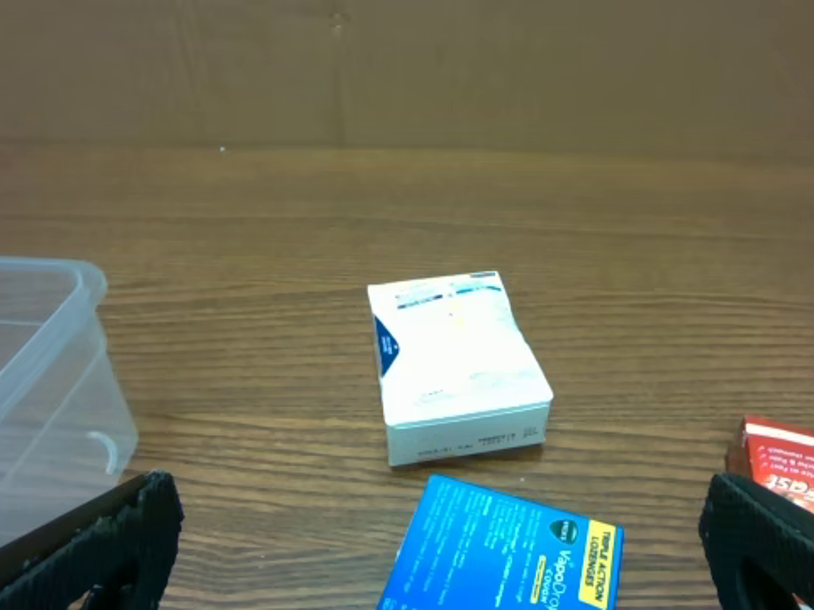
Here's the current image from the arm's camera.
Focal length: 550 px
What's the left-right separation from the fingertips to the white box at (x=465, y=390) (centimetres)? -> 1.5 cm right to line up with the white box at (x=465, y=390).
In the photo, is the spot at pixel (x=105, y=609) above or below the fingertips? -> In the photo, the spot at pixel (x=105, y=609) is below the fingertips.
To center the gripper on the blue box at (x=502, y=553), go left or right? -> Right for the blue box at (x=502, y=553).
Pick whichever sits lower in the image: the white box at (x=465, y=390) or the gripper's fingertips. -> In the image, the gripper's fingertips appear lower than the white box at (x=465, y=390).
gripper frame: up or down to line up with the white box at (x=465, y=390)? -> For pointing at the white box at (x=465, y=390), the required vertical shift in the gripper's own frame is down.
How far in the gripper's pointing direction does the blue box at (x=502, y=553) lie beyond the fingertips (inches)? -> Approximately 3.1 in.
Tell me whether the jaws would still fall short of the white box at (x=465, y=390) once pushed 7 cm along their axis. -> yep
